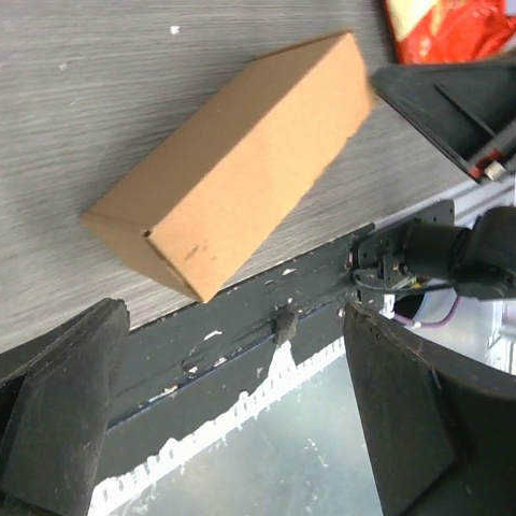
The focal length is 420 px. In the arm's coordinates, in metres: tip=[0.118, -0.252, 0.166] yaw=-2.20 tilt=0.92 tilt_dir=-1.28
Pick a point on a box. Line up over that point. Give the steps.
Box: pixel (194, 210)
Spot straight below the gripper: (82, 253)
Offset right in the image ≈ 0.024 m
Offset up in the image ≈ 0.031 m
Image right, in the arm's axes = (cos(yaw), sin(yaw)) = (cos(-2.20), sin(-2.20)) = (-0.589, -0.808)
Image up, in the arm's axes = (-sin(yaw), cos(yaw)) = (0.808, -0.589)
Move = offset right * image right + offset up * image up = 0.024 * (-0.589, -0.808) + 0.031 * (0.808, -0.589) = (0.011, -0.038) m
New position = tip + move = (0.118, -0.252) + (0.011, -0.038) = (0.129, -0.290) m
Length of the move = sqrt(0.011^2 + (-0.038)^2) = 0.040 m
Lined up already (within 0.02 m)? 0.040 >= 0.02, so no
